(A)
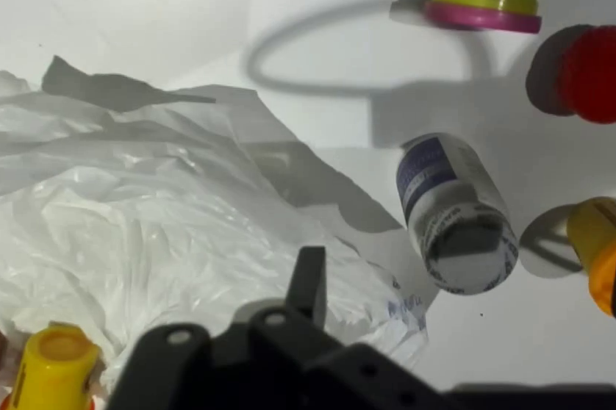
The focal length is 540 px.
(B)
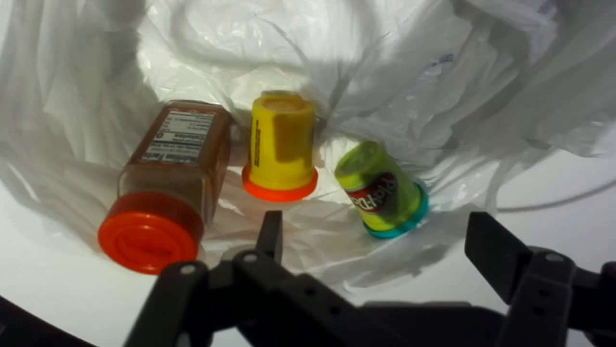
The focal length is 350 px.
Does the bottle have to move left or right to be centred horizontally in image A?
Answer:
left
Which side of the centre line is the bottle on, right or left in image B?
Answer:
left
